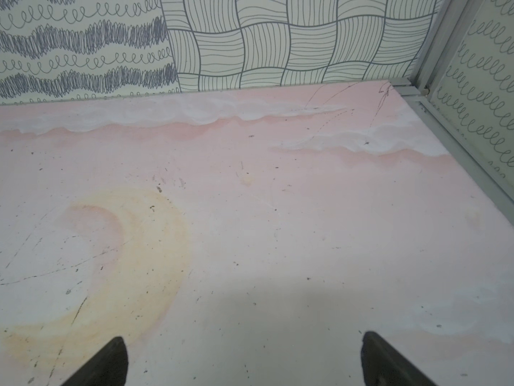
How far do the fingertips need to slide left or right to match up with the painted moon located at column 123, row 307 in cm? Answer: left by 9 centimetres
How far must you still advance to be level with the painted moon in cm? Answer: 6 centimetres
